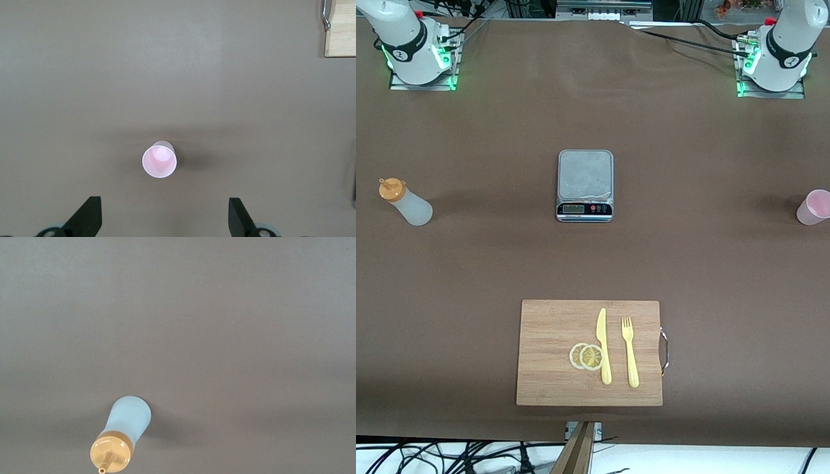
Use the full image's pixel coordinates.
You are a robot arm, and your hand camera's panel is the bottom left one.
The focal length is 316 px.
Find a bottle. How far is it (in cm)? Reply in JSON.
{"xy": [121, 434], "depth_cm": 42.2}
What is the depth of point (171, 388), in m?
0.556
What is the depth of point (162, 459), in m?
0.586
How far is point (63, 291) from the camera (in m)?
0.517
